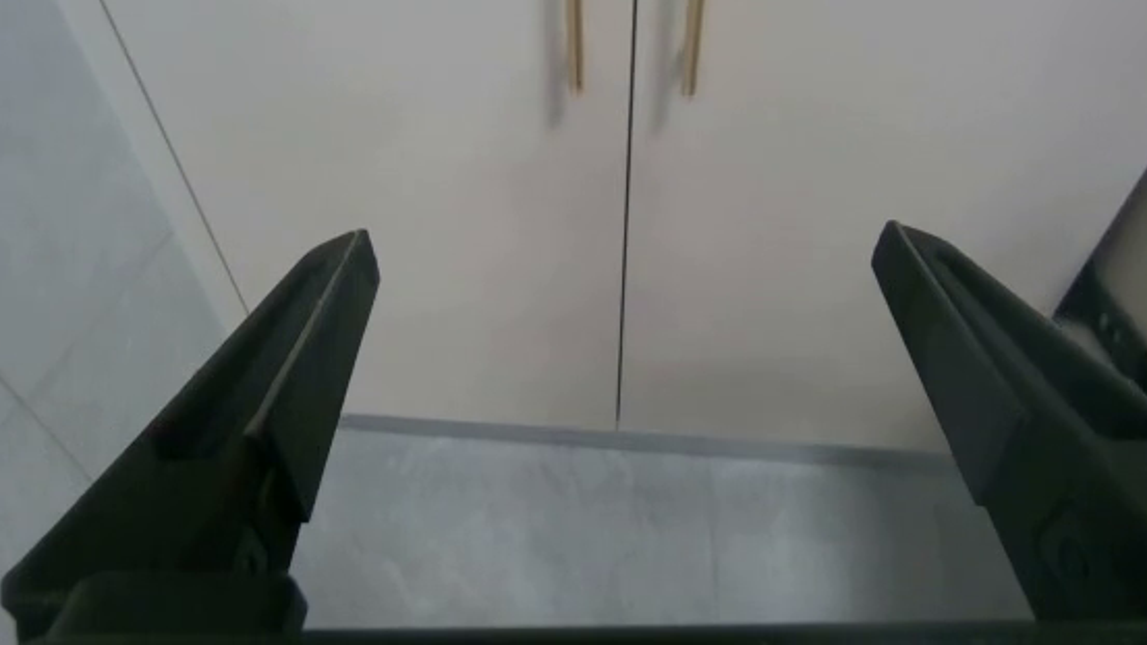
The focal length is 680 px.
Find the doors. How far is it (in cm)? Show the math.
Position in the image: (853, 146)
Endpoints: (634, 154), (1136, 178)
Apparent size = √((1136 − 634)² + (178 − 154)²) = 503 px
Physical size ≈ 36.4 cm
Depth = focal length × physical size ÷ apparent size = 680 × 36.4 ÷ 503 = 49.2 cm
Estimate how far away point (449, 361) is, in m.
0.686
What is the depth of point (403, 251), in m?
0.587
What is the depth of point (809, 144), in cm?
48.3
